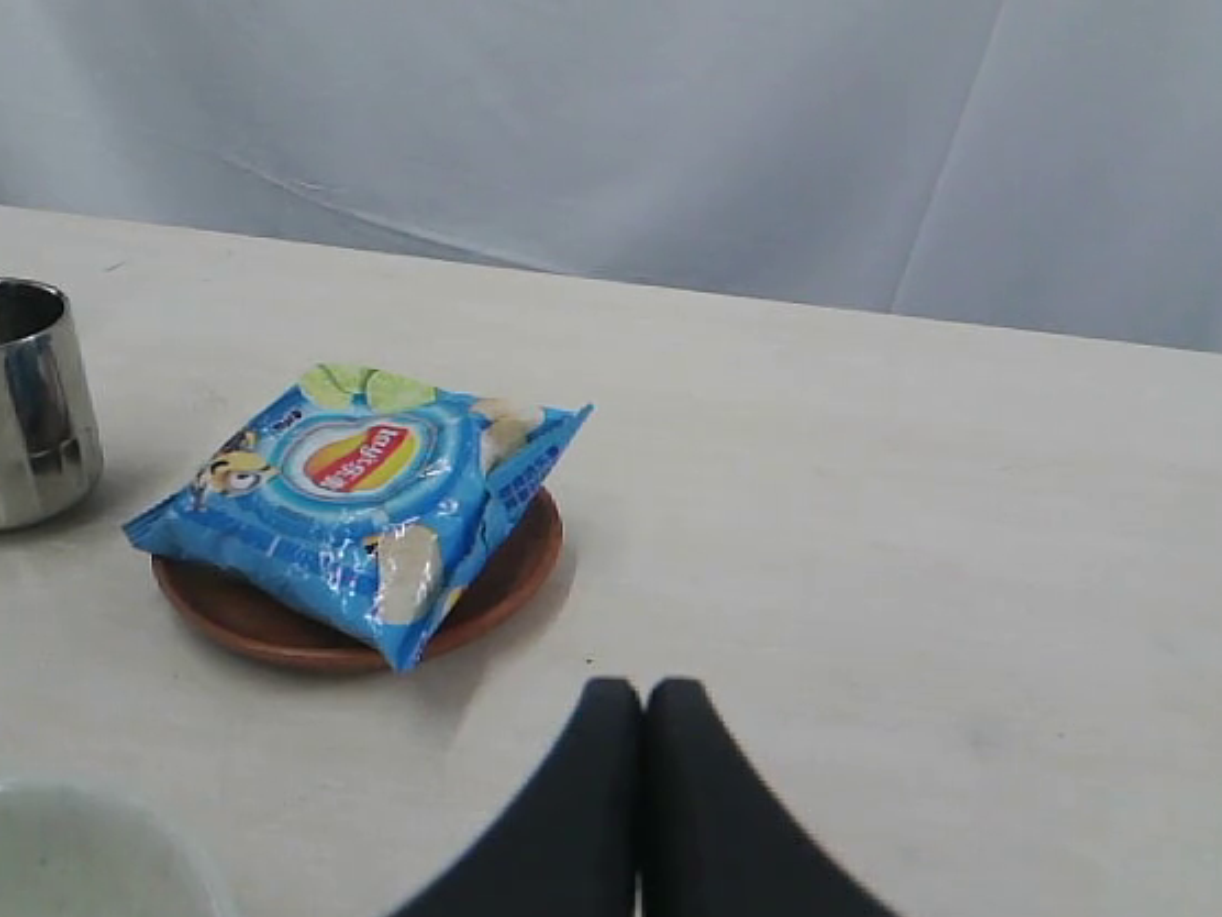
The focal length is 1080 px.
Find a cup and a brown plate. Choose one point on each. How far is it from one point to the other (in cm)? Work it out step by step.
Cup: pixel (9, 456), depth ≈ 42.2 cm
Brown plate: pixel (218, 603), depth ≈ 39.8 cm
Difference in the image plane ≈ 10.4 cm
Depth difference = 42.2 − 39.8 = 2.4 cm
Distance = √(difference in the image plane² + depth difference²) = √(10.4² + 2.4²) = 10.7 cm
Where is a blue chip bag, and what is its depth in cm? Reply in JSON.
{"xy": [361, 500], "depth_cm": 38.6}
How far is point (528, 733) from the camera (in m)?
0.367
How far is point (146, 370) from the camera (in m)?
0.576
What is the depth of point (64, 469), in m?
0.441
